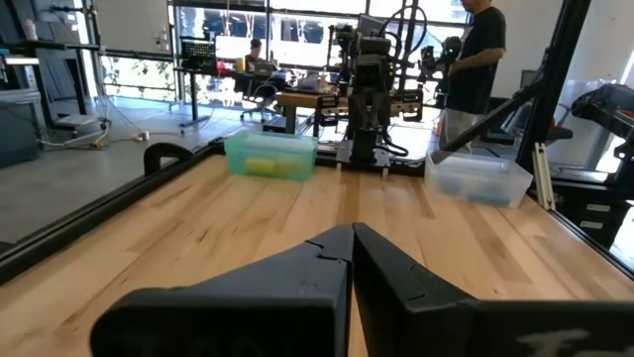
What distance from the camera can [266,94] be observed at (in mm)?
3693

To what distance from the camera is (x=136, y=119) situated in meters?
4.170

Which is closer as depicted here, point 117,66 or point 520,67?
point 520,67

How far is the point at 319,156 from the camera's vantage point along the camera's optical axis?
778 millimetres

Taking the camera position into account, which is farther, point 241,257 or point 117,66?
point 117,66

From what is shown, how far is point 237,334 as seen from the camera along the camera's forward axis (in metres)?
0.035

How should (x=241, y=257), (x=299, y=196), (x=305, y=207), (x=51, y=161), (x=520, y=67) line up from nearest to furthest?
1. (x=241, y=257)
2. (x=305, y=207)
3. (x=299, y=196)
4. (x=51, y=161)
5. (x=520, y=67)

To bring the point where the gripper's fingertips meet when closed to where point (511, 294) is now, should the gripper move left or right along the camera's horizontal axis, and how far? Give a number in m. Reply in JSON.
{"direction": "right", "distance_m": 0.215}

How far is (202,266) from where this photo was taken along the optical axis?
0.378 meters

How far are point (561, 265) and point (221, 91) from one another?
468.2 cm

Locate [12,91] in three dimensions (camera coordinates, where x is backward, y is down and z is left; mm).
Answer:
(-2717, -770, 2628)

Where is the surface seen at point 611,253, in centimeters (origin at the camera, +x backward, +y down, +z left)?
(-47.3, 10.6, -43.4)

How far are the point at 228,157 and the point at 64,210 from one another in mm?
2078

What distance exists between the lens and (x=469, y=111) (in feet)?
7.420

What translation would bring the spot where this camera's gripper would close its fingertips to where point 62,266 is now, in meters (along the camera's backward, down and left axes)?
(-0.247, 0.076, 0.299)

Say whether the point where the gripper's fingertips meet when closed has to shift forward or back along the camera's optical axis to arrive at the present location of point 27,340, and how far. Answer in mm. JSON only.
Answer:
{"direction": "forward", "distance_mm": 158}

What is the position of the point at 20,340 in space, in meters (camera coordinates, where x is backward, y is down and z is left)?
(-0.267, 0.133, 0.251)

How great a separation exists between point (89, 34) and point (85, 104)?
792mm

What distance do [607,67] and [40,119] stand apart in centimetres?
560.1

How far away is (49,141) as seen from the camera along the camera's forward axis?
3.173m

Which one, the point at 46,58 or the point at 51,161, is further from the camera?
the point at 46,58

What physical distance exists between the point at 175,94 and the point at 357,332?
4.927 metres

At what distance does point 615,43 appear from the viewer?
3.042m

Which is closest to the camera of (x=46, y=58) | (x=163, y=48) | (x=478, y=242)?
(x=478, y=242)

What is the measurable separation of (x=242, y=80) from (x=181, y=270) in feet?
12.069

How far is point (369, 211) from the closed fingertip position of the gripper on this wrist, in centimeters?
45.0

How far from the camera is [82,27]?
350.9 cm
